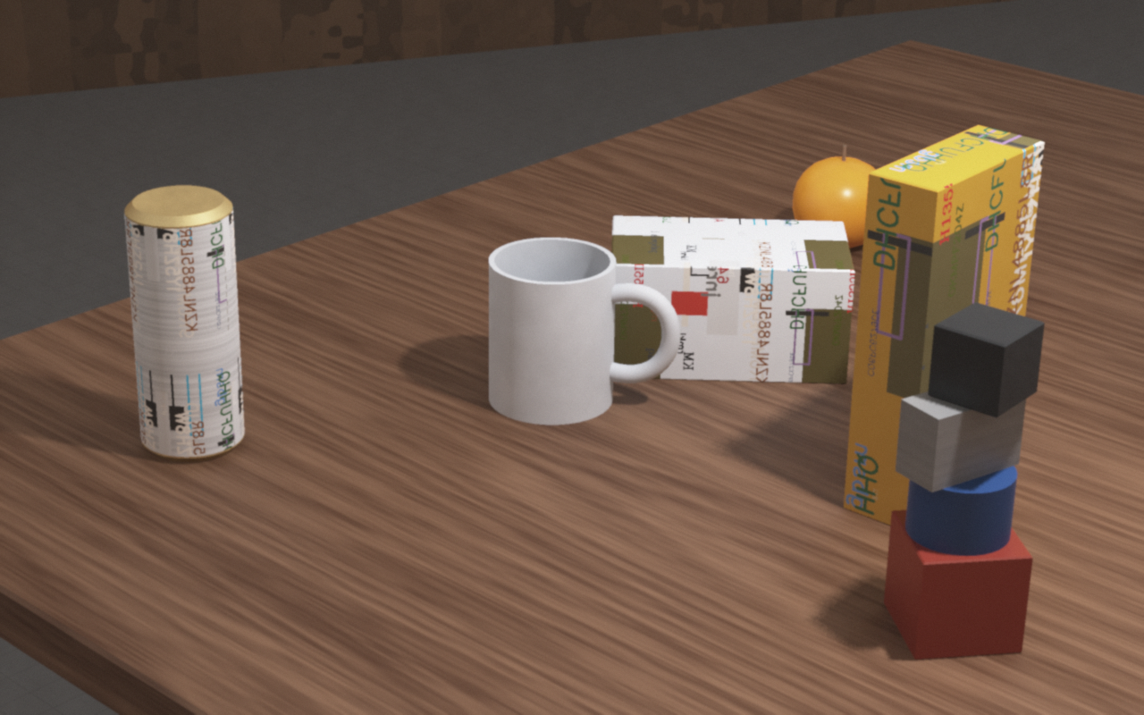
I'd like to know the width of the can seen at column 185, row 322. Use centimeters. -> 5.2cm
Distance of the block seen at column 954, row 441 from the lens? Use centimeters. -> 91.3cm
How long is it, the can seen at column 185, row 322? Use centimeters. -> 14.0cm
